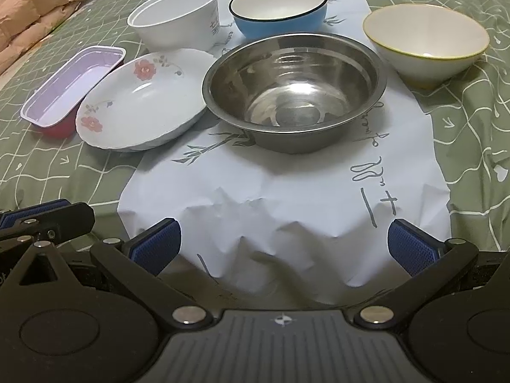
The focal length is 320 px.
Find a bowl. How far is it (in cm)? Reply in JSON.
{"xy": [292, 91], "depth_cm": 35.7}
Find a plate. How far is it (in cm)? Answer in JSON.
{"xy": [148, 101], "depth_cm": 38.8}
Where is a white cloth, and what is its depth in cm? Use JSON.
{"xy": [278, 230], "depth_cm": 22.9}
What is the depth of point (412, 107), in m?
0.318
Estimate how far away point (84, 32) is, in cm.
65.2
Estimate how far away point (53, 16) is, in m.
0.773
